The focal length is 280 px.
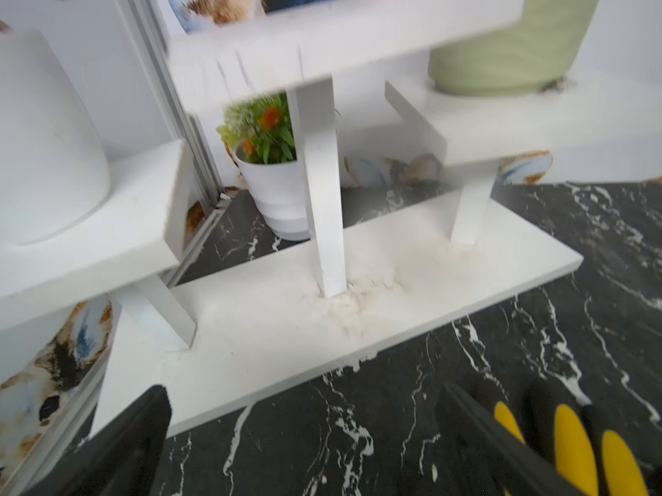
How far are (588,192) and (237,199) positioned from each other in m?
0.494

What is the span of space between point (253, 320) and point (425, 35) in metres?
0.242

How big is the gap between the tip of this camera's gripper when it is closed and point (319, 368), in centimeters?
14.6

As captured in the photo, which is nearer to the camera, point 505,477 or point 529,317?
point 505,477

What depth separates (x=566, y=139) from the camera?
0.181 metres

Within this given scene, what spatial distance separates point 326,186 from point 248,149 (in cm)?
15.1

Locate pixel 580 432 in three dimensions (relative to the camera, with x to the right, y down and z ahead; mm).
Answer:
(148, 103, 184)

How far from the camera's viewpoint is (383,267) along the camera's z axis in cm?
30.4

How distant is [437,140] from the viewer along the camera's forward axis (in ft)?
0.618

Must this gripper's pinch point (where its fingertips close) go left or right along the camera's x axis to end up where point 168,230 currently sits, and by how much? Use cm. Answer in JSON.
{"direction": "left", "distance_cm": 7.2}

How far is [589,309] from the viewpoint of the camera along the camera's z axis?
0.878 ft

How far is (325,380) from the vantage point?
0.238 meters

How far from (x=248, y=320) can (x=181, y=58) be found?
0.225 m

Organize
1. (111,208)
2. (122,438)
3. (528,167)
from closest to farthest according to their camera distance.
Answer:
1. (122,438)
2. (111,208)
3. (528,167)

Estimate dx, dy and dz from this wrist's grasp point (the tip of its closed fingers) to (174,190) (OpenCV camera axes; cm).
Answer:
(-8.6, -8.1, 6.4)

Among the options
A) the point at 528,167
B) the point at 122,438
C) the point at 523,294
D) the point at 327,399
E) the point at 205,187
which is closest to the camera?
the point at 122,438

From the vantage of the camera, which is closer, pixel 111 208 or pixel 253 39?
pixel 253 39

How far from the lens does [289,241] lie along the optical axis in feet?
1.220

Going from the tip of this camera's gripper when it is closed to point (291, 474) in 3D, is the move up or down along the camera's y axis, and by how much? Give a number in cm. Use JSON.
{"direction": "down", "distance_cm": 9.8}

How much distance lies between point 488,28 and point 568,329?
0.791 ft

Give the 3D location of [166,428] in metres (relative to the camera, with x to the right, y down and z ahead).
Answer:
(-0.056, 0.057, 0.090)

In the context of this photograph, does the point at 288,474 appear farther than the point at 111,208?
Yes

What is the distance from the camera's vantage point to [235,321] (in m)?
0.268

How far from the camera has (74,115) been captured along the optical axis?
0.453 feet

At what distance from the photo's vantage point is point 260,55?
90 millimetres

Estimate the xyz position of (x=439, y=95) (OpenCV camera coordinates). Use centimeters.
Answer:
(8.6, -11.5, 23.0)

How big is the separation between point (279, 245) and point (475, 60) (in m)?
0.266
